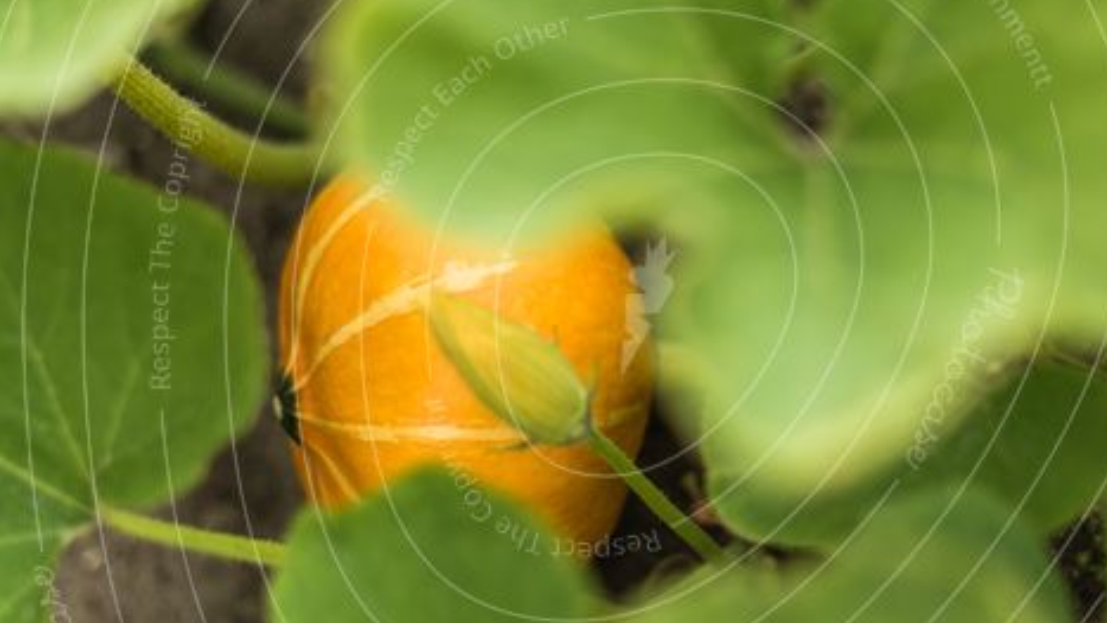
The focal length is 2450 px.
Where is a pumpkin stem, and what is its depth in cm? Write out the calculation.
Location: (216, 133)
Endpoints: (112, 81), (316, 181)
Size in pixels = √((316 - 112)² + (181 - 81)²) = 227 px
True size ≈ 9.2 cm
Distance = focal length × true size / size in pixels = 2450 × 9.2 / 227 = 99.3 cm
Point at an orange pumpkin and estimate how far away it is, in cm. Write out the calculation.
Location: (411, 382)
Endpoints: (283, 302), (643, 425)
Size in pixels = √((643 - 283)² + (425 - 302)²) = 380 px
True size ≈ 15.0 cm
Distance = focal length × true size / size in pixels = 2450 × 15.0 / 380 = 96.7 cm
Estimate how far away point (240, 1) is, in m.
1.101
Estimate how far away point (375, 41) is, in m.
0.836
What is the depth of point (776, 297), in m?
0.838
